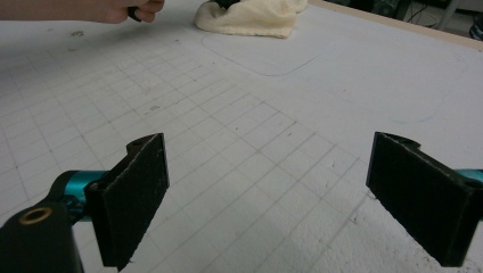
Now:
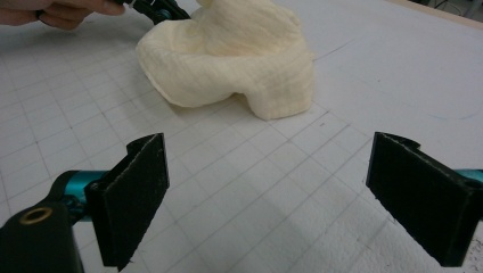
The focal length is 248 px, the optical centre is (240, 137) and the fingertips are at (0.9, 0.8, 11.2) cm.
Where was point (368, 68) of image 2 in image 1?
[334, 79]
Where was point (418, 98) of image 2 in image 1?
[380, 105]
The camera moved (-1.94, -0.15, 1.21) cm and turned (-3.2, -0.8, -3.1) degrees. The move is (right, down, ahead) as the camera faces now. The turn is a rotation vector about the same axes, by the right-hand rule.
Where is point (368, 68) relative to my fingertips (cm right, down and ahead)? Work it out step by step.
Same point in image 1: (334, 79)
Lens distortion: small
With the camera's turn undone = (334, 79) rotated by (3.2, 0.8, 3.1) degrees = (343, 69)
Parallax in x = 343 − 368 = -25 px
Pixels from centre = 343 − 240 = 103 px
Depth = (focal length × move right − pixels from centre × move ahead) / parallax = (248 × (-1.94) − 103 × 1.21) / (-25) = (-481.12 − 124.63) / (-25) = -605.75 / (-25) = 24.2 cm
Right of the camera = (x − centre x) × depth / focal length = (368 − 240) × 24.2 / 248 = 12.5 cm
Down from the camera = (y − centre y) × depth / focal length = (68 − 137) × 24.2 / 248 = -6.7 cm
From the fingertips = (right, down, depth) − fingertips = (12.5, -6.7, 24.2) − (0.9, 0.8, 11.2) = (11.6, -7.5, 13.0) cm
Between the fingers? no
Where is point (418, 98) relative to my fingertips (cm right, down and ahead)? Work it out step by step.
Same point in image 1: (380, 105)
Lens distortion: small
With the camera's turn undone = (380, 105) rotated by (3.2, 0.8, 3.1) degrees = (388, 98)
Parallax in x = 388 − 418 = -30 px
Pixels from centre = 388 − 240 = 148 px
Depth = (focal length × move right − pixels from centre × move ahead) / parallax = (248 × (-1.94) − 148 × 1.21) / (-30) = (-481.12 − 179.08) / (-30) = -660.2 / (-30) = 22.0 cm
Right of the camera ≈ 16.0 cm
Down from the camera ≈ -3.5 cm
From the fingertips = (right, down, depth) − fingertips = (16.0, -3.5, 22.0) − (0.9, 0.8, 11.2) = (15.1, -4.3, 10.8) cm
Between the fingers? no
